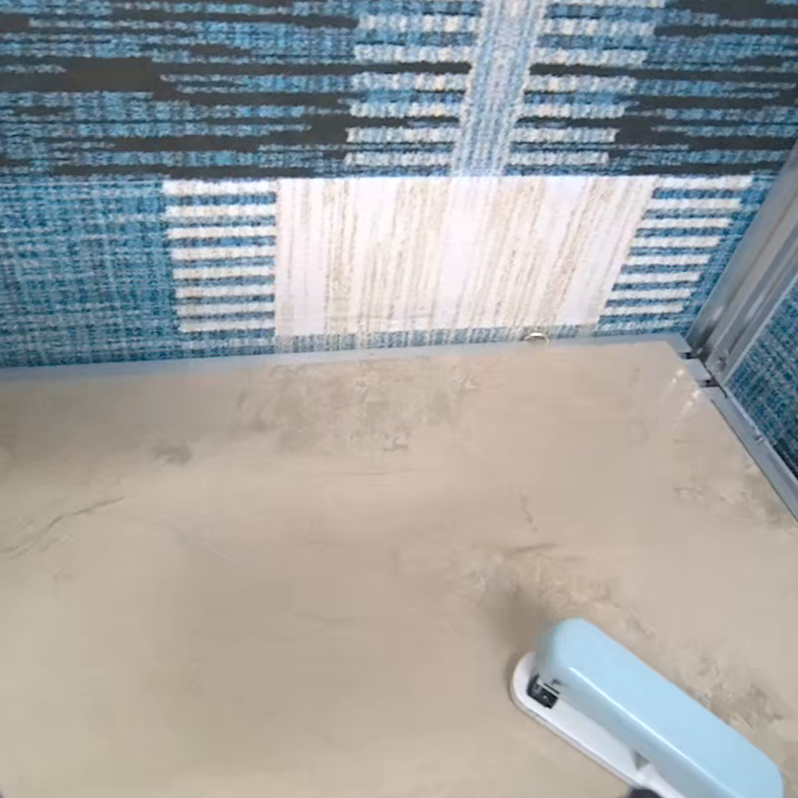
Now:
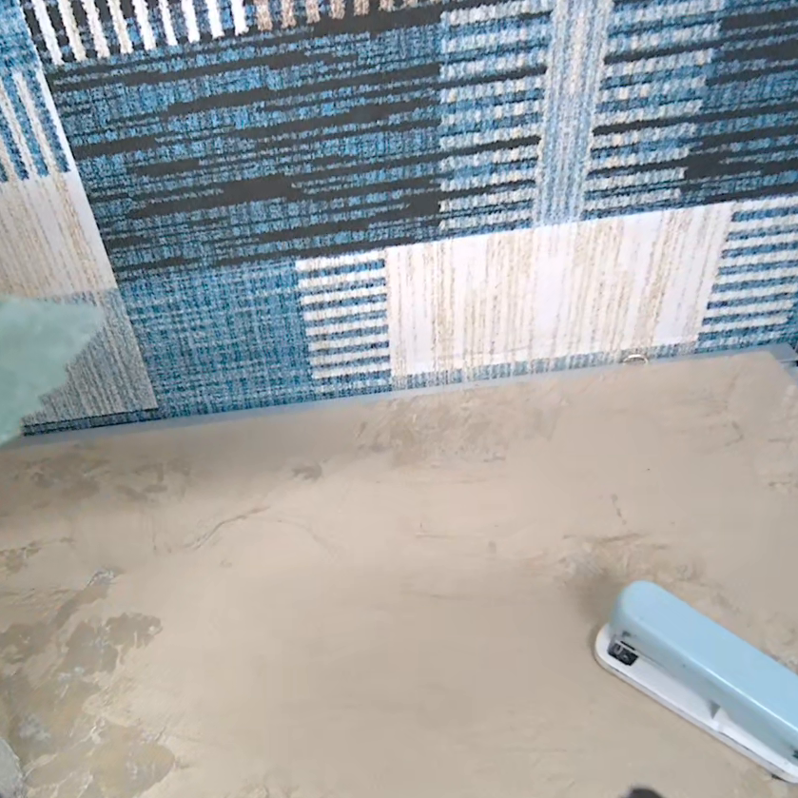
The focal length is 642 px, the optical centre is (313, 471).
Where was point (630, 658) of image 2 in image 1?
[550, 700]
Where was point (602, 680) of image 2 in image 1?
[519, 726]
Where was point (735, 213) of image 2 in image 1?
[656, 189]
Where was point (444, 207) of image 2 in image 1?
[352, 137]
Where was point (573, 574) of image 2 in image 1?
[483, 591]
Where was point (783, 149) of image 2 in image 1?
[713, 124]
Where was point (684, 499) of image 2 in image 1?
[594, 504]
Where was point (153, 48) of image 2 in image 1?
out of view
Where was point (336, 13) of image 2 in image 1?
out of view
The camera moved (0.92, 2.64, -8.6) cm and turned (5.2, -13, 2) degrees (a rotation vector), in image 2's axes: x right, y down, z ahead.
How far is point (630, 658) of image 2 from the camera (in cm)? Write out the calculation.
Same point in image 1: (550, 700)
Lens distortion: small, but non-square pixels can throw off triangulation
Depth by eye: about 34.4 cm
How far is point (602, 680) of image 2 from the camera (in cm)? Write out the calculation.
Same point in image 1: (519, 726)
Lens distortion: small, but non-square pixels can throw off triangulation
Depth by eye: about 34.7 cm
